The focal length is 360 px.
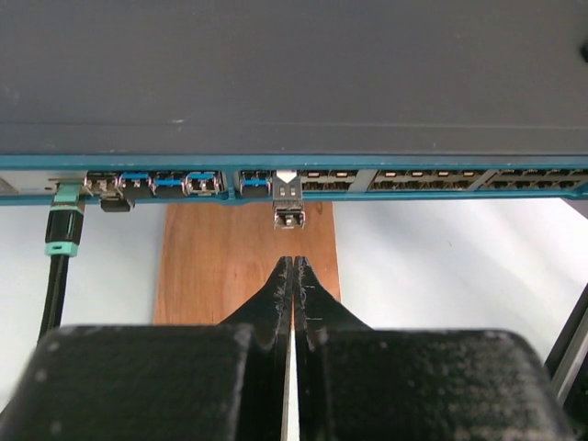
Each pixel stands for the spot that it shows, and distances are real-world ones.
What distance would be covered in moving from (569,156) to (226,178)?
0.175 meters

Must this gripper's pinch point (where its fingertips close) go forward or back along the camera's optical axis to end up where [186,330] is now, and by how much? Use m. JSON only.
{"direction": "back", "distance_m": 0.114}

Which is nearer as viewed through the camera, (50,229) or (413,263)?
(50,229)

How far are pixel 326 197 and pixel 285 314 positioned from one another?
4.71 inches

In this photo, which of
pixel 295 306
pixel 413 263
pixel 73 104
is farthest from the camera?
pixel 413 263

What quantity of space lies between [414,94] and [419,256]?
349mm

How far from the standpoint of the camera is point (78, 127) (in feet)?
0.516

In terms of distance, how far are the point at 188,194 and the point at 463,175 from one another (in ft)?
0.468

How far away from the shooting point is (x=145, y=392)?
31mm

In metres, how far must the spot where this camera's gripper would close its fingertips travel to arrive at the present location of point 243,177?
0.049

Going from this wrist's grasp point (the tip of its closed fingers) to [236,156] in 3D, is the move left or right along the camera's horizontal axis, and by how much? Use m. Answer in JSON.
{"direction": "left", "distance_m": 0.025}

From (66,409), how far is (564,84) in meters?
0.264

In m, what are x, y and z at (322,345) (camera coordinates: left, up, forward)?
(-0.003, -0.013, 0.039)

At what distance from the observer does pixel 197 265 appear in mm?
436

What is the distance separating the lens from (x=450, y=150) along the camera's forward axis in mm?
174

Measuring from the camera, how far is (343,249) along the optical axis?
1.585 feet

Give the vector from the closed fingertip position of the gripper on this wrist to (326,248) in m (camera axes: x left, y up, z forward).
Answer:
(-0.040, -0.015, 0.322)

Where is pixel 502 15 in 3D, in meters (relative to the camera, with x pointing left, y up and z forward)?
(-0.128, 0.130, 0.222)

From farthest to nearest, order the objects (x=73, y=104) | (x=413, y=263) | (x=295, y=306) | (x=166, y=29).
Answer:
(x=413, y=263)
(x=166, y=29)
(x=73, y=104)
(x=295, y=306)

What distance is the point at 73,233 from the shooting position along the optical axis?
6.47 inches

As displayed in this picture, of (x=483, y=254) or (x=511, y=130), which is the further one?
(x=483, y=254)

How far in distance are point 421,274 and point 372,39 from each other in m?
0.360

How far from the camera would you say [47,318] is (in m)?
0.151

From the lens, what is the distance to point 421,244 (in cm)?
50.4

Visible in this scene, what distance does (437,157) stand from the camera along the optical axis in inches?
6.79

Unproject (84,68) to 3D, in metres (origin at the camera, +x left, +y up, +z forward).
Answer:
(0.100, 0.073, 0.168)

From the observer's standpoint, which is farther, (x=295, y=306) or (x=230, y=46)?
(x=230, y=46)
